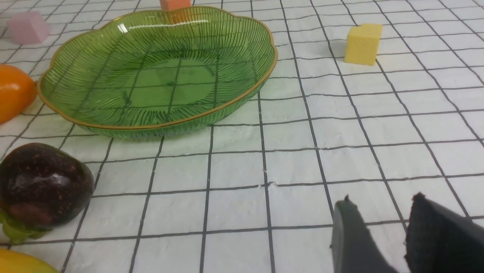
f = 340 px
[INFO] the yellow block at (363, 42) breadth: 34 millimeters
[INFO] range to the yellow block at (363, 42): 389 millimeters
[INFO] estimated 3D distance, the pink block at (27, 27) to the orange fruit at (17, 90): 189 millimeters
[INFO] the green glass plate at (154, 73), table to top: 39 millimeters
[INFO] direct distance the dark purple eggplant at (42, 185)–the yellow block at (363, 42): 342 millimeters
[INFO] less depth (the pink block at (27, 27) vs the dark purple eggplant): the dark purple eggplant
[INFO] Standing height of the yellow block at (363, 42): 34 millimeters
